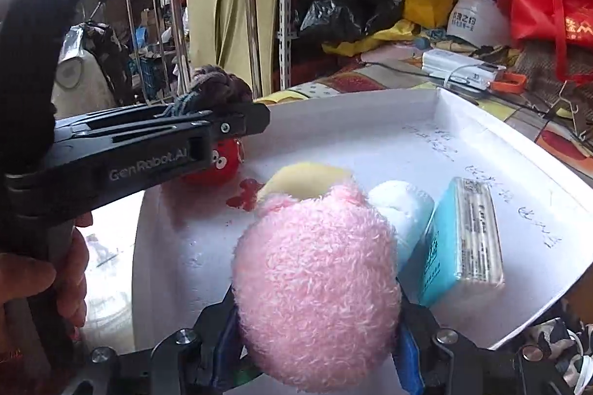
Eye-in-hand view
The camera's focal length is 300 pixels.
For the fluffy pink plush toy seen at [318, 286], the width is 0.051 meters.
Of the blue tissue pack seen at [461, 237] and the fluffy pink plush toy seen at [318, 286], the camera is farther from the blue tissue pack.
